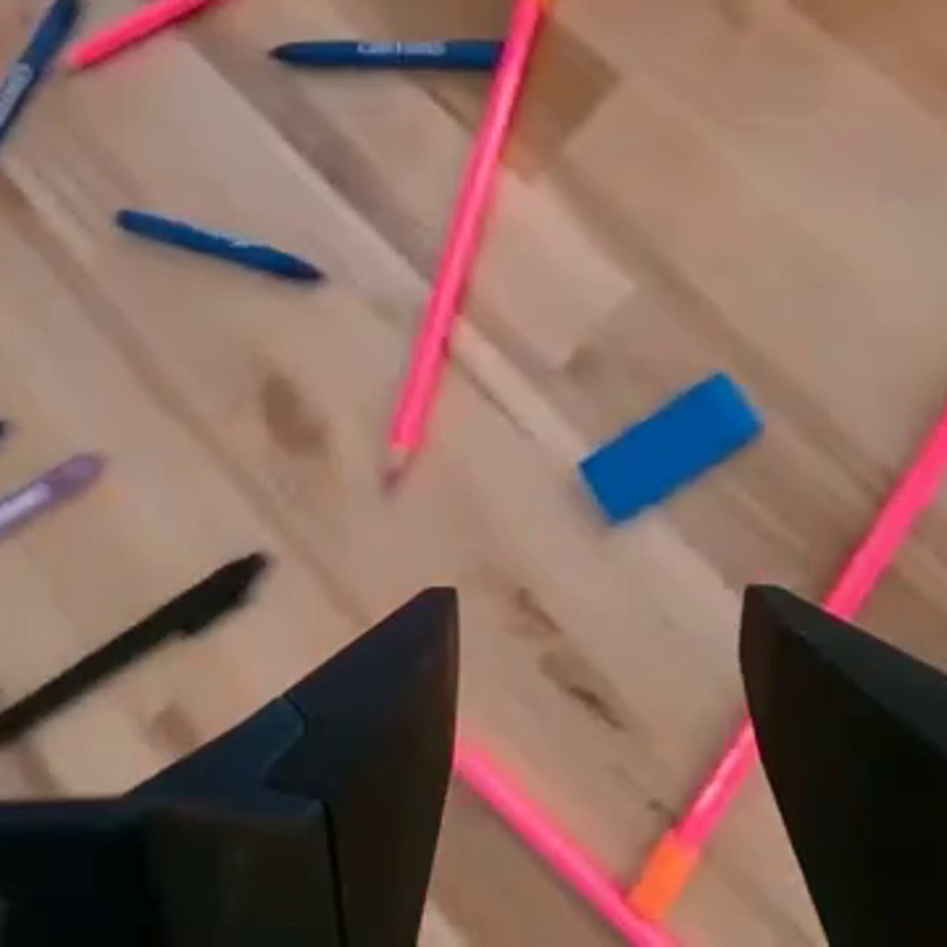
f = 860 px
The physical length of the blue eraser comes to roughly 2 in.
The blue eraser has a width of 1 in.
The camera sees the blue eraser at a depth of 9 in.
